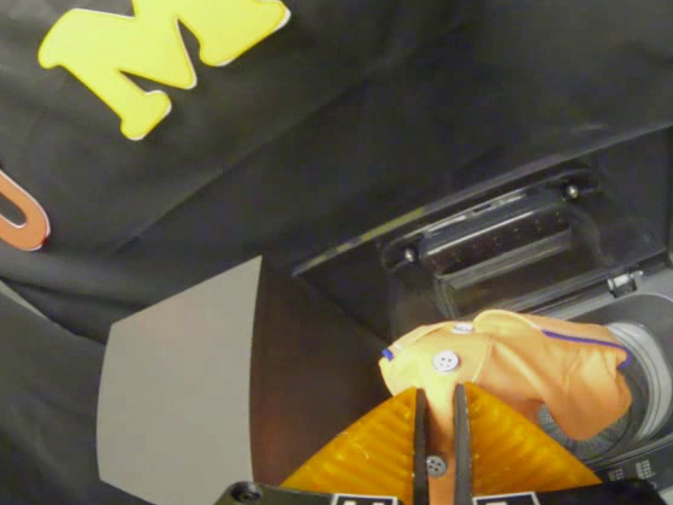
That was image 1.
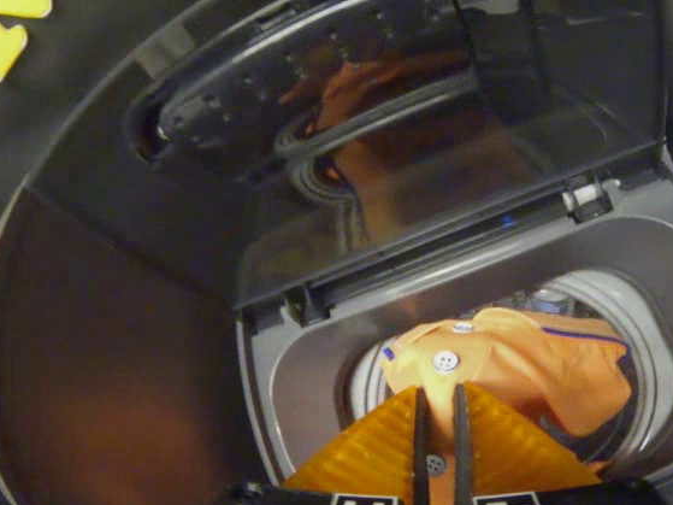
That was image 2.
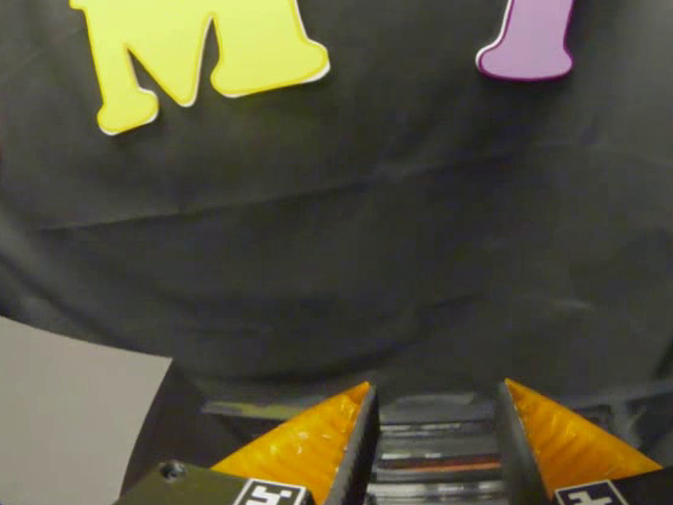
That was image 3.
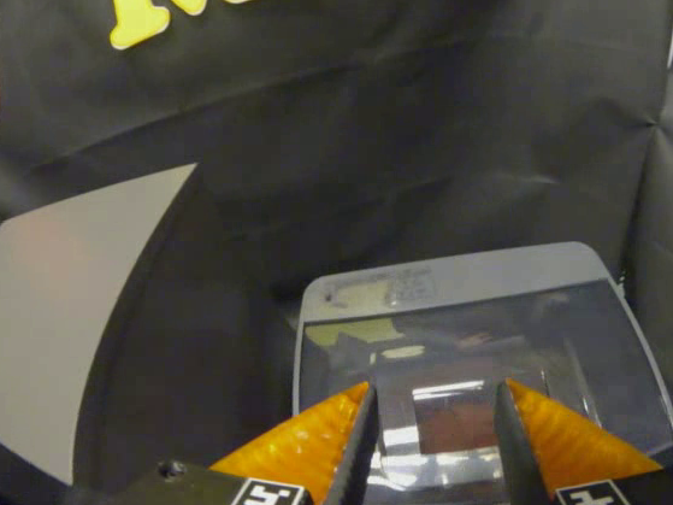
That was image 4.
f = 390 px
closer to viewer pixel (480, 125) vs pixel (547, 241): Pixel (480, 125).
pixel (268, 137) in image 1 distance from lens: 606 millimeters.
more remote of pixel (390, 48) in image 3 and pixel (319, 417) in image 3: Pixel (390, 48) in image 3.
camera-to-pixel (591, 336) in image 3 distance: 601 millimeters.
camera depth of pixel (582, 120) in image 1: 580 millimeters.
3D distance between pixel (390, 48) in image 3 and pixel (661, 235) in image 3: 499 millimeters.
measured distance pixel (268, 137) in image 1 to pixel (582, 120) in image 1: 571 millimeters.
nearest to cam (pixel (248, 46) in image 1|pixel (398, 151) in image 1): Pixel (248, 46) in image 1.
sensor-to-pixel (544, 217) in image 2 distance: 217 millimeters.
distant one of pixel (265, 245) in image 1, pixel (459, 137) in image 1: Pixel (265, 245) in image 1.
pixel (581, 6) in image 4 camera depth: 407 millimeters.
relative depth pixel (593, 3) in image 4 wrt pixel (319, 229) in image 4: -385 millimeters.
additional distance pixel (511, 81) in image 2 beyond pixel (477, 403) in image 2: 33 millimeters.
